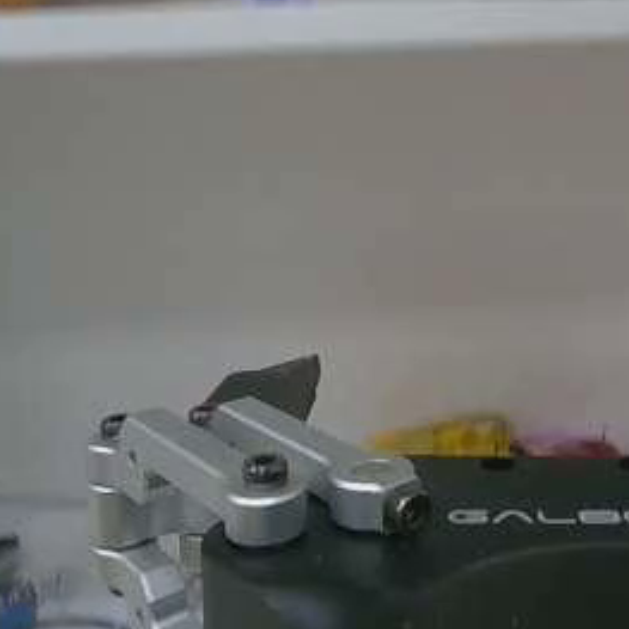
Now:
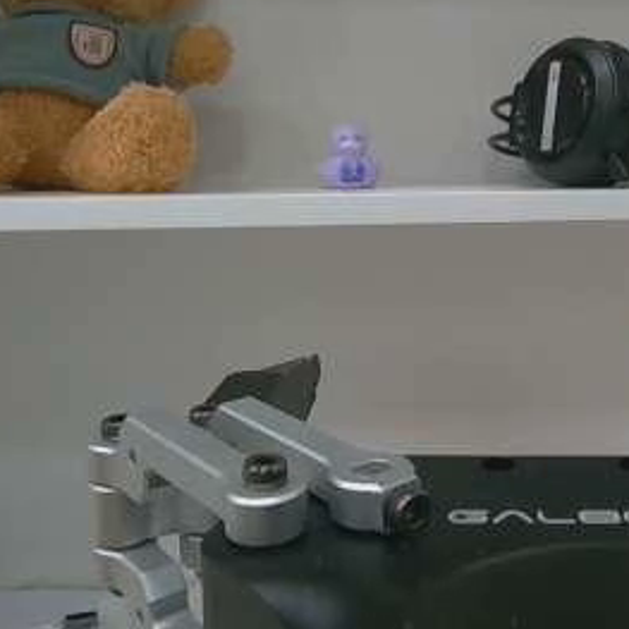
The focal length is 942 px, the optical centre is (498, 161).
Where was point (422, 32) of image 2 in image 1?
out of view
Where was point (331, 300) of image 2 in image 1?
[290, 164]
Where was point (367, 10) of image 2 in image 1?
out of view
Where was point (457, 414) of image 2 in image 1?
[455, 304]
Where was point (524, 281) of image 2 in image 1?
[536, 137]
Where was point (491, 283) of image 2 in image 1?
[493, 141]
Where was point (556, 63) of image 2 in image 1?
out of view
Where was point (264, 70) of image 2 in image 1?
out of view
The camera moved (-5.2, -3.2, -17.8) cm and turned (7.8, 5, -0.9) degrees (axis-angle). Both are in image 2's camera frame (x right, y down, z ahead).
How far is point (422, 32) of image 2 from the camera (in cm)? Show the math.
Match in image 1: out of view, so can't triangulate
Estimated depth: about 78.8 cm
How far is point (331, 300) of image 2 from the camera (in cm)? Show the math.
Match in image 1: (290, 164)
Lens distortion: small
With the camera's turn undone = (290, 164) rotated by (-7.8, -5, 0.9) degrees = (198, 291)
Disparity in x = 198 - 331 = -133 px
Pixels from centre = 198 - 498 = -300 px
Depth = (focal length * move right - pixels from centre * move ahead) / disparity = (942 * (-5.2) - (-300) * (-17.8)) / (-133) = (-4898.4 - 5340) / (-133) = -10238.4 / (-133) = 77.0 cm
